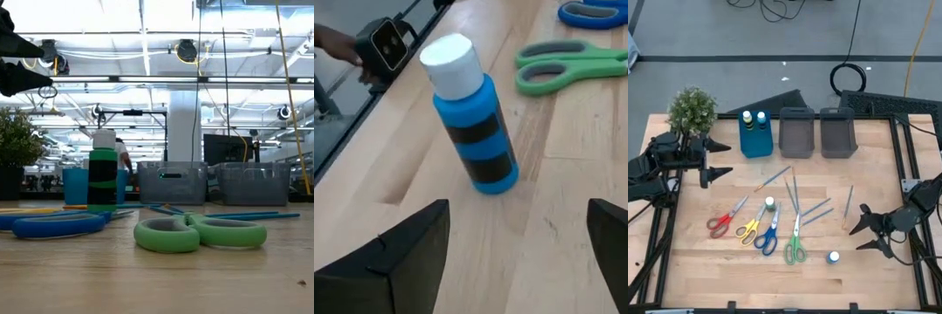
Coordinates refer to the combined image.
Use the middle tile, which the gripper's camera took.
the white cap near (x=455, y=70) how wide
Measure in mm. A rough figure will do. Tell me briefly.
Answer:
Something like 25 mm.
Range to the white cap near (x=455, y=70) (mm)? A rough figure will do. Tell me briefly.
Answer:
It's about 146 mm away.
